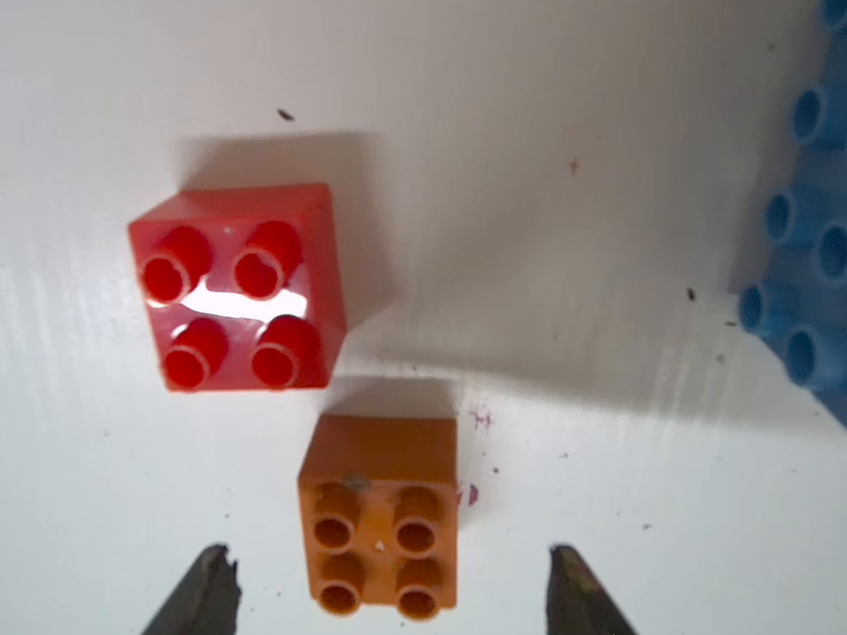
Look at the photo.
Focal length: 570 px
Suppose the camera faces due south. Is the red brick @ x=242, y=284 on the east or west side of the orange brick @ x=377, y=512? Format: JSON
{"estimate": "east"}
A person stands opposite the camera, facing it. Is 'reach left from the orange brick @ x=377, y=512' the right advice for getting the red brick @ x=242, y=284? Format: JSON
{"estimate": "no"}
